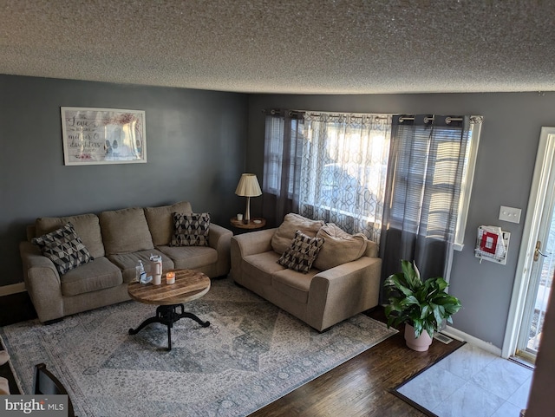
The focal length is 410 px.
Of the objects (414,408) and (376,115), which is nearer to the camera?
(414,408)

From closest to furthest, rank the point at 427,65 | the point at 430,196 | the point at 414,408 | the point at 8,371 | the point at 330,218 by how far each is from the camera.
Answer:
the point at 427,65 → the point at 8,371 → the point at 414,408 → the point at 430,196 → the point at 330,218

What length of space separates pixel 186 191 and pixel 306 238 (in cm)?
196

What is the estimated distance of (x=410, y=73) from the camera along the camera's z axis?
6.77 ft

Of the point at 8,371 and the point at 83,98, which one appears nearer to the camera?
the point at 8,371

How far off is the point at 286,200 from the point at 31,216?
2.90 m

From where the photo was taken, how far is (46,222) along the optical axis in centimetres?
414

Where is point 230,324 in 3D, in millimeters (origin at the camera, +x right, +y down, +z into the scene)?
(-452, 1112, 3898)

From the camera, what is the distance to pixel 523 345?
3617 millimetres

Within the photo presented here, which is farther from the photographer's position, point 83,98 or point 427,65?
point 83,98

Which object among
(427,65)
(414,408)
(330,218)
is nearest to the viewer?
(427,65)

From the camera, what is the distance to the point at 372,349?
361 centimetres

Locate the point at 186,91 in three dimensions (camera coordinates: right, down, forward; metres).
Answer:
(-1.16, -1.48, 5.14)

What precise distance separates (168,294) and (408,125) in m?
2.71

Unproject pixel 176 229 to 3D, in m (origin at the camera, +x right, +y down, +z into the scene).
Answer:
(-1.21, 0.25, 4.88)

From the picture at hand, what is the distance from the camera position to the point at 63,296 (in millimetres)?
3754

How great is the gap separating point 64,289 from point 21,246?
79 centimetres

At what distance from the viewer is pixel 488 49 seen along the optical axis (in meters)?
1.24

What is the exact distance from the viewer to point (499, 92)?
3316 mm

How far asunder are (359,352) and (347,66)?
2.59 m

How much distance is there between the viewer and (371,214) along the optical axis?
14.4ft

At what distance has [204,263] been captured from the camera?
4.63 metres

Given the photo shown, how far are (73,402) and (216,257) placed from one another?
2.22 meters
